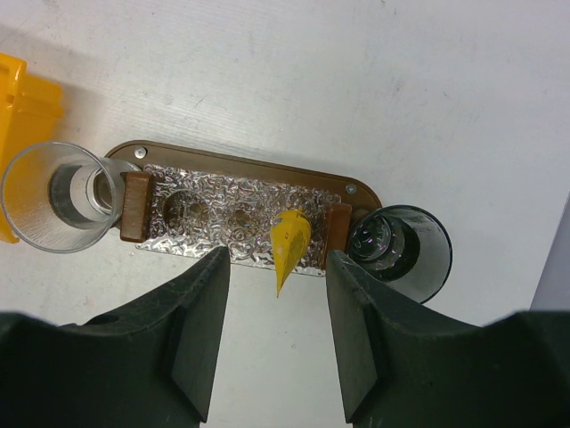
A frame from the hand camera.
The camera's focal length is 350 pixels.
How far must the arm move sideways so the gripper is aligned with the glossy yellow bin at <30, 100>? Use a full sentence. The lateral move that lines the hand up with the glossy yellow bin at <30, 100> is 22.7 centimeters left.
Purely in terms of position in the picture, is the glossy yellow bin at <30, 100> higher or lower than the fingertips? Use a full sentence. The glossy yellow bin at <30, 100> is higher in the picture.
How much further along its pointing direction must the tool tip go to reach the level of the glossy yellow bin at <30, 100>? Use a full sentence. The forward distance from the fingertips along the gripper's axis to the glossy yellow bin at <30, 100> is 20.0 centimeters.
